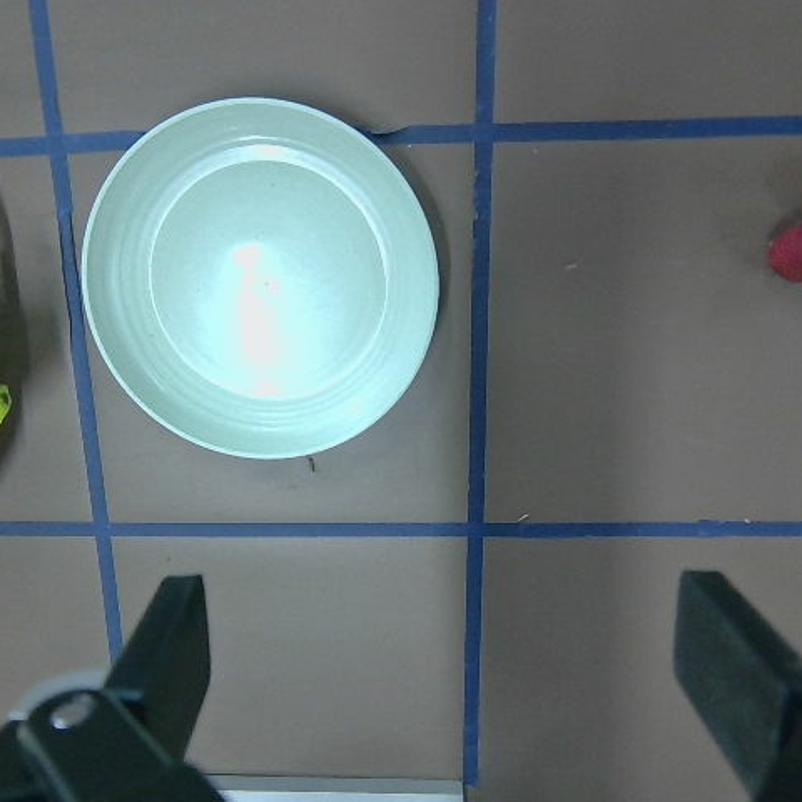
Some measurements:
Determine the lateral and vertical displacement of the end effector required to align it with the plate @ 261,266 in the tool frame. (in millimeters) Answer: 88 mm left, 53 mm up
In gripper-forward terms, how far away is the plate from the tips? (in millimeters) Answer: roughly 299 mm
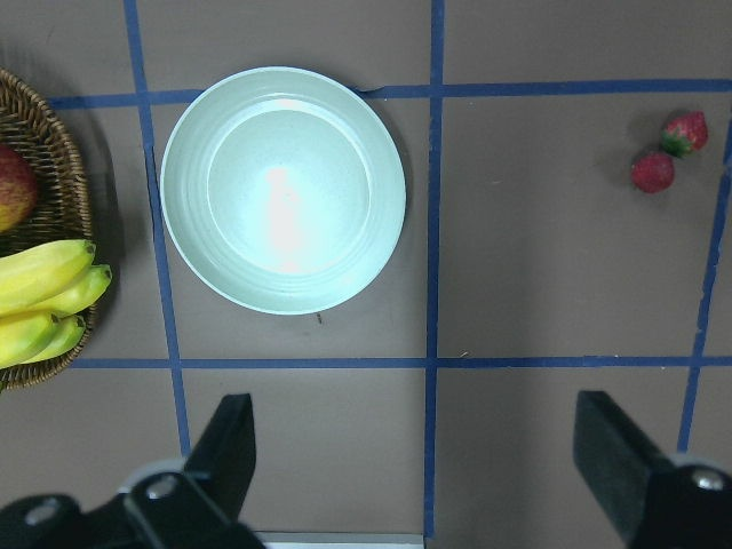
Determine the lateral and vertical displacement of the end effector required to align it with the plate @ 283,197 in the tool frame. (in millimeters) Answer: 95 mm left, 41 mm up
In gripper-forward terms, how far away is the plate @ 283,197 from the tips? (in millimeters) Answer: roughly 299 mm
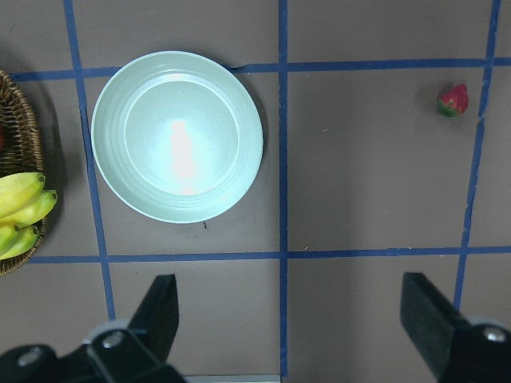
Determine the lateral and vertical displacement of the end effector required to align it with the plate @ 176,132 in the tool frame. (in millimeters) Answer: 119 mm left, 48 mm up
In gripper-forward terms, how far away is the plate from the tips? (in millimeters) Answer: roughly 298 mm
